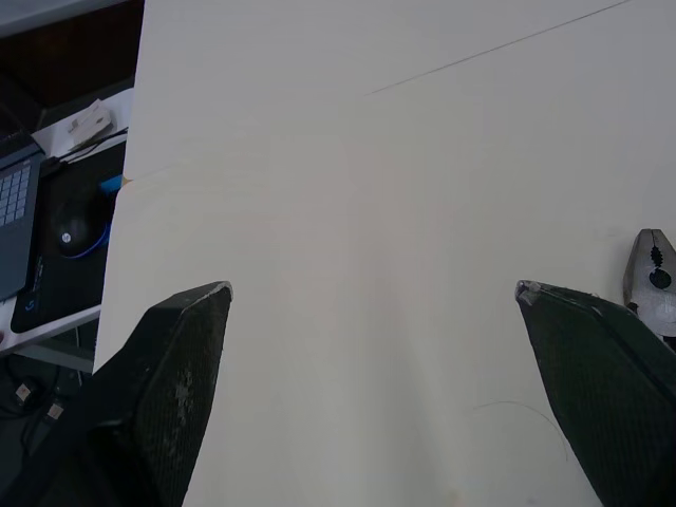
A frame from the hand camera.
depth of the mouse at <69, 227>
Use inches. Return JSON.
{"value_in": 21.9}
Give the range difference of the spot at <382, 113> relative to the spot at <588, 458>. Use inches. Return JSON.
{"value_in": 10.9}
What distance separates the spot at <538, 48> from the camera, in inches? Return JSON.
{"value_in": 13.2}
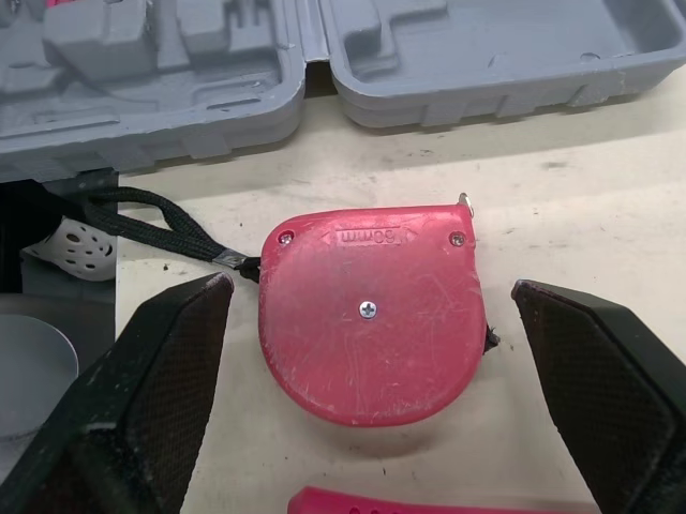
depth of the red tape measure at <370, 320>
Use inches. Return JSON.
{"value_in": 3.9}
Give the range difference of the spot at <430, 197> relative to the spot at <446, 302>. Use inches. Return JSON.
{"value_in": 1.3}
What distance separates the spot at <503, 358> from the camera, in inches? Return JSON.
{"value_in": 4.6}
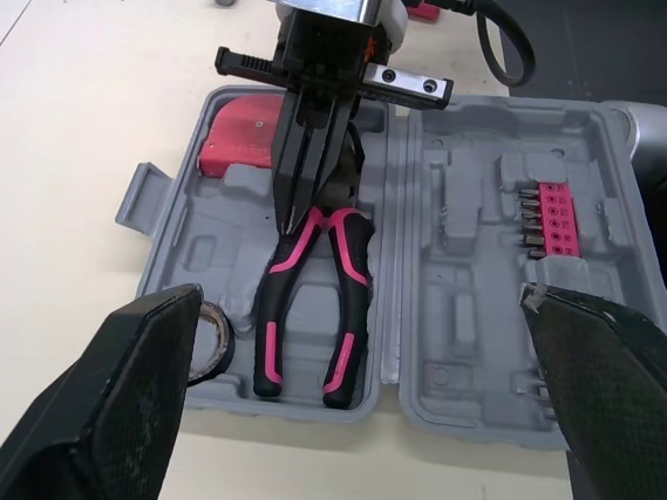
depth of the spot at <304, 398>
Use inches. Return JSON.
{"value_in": 8.3}
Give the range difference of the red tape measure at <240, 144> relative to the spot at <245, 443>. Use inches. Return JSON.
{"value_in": 2.0}
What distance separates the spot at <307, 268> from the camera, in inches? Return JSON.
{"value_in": 9.5}
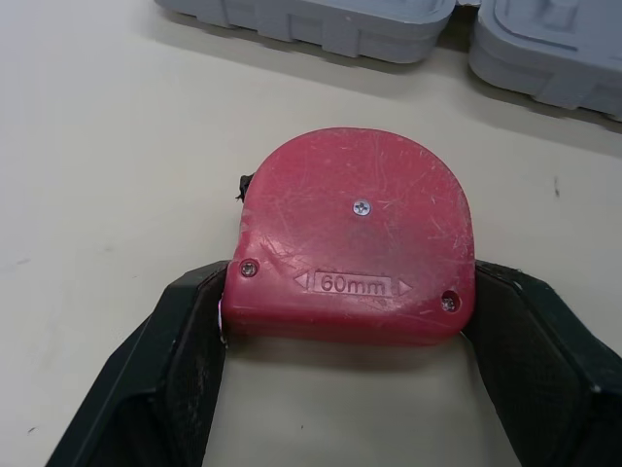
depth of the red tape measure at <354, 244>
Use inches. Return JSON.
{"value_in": 3.3}
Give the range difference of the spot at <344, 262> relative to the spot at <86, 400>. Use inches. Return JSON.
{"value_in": 1.0}
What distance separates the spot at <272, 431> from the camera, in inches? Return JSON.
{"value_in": 3.4}
